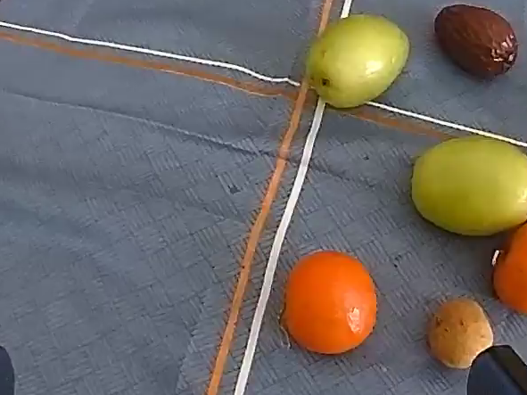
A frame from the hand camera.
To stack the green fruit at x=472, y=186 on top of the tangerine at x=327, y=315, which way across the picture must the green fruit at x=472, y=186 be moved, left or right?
Left
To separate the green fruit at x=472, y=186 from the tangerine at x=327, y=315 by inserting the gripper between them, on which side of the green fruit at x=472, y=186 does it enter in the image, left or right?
Left
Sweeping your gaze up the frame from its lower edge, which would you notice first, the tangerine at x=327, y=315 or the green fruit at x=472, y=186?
The tangerine
